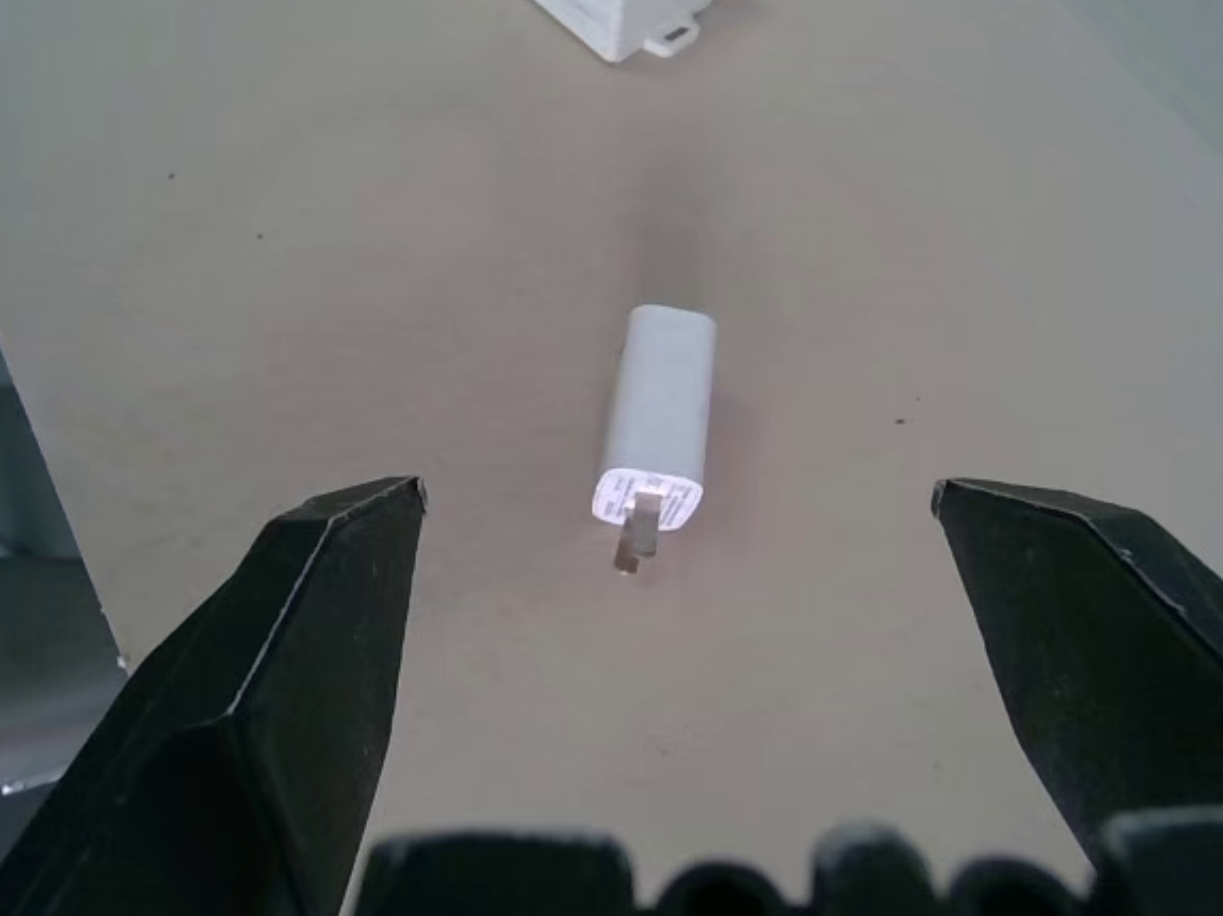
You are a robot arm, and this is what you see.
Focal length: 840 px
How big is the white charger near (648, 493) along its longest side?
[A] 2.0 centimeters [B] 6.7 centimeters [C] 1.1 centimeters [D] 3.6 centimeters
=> B
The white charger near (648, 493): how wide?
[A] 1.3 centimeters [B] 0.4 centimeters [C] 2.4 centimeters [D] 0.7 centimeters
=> C
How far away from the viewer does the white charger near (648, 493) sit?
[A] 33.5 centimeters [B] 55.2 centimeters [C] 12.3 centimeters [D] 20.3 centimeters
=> D
